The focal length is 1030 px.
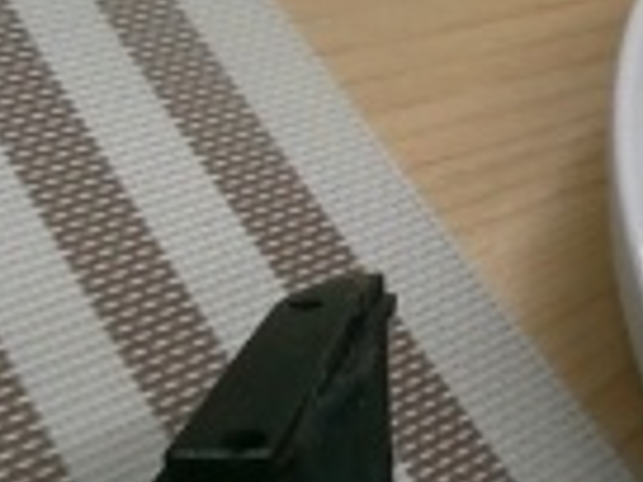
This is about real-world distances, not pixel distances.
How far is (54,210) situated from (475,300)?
0.058 m

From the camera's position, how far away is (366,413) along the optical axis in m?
0.089

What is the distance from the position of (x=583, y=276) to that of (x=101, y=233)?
0.067 metres

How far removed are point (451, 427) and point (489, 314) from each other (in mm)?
19

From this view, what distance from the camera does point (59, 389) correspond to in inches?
5.18

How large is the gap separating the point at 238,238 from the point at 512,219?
0.040 m

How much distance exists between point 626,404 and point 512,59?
6.7 centimetres

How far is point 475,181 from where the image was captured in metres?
0.158

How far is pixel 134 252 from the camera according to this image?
144 millimetres

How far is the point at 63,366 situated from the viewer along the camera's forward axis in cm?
13.3

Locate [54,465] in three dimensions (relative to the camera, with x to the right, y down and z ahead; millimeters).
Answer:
(-30, 26, 126)

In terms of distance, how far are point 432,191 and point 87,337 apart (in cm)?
5.3

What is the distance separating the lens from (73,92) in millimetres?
160

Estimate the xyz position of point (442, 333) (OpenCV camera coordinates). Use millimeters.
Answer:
(17, 13, 141)

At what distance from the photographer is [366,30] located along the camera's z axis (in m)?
0.176

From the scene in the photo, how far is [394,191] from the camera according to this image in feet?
0.509

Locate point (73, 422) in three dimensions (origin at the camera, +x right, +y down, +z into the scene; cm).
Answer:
(-2.8, 2.2, 12.9)

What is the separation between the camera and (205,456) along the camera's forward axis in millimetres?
71
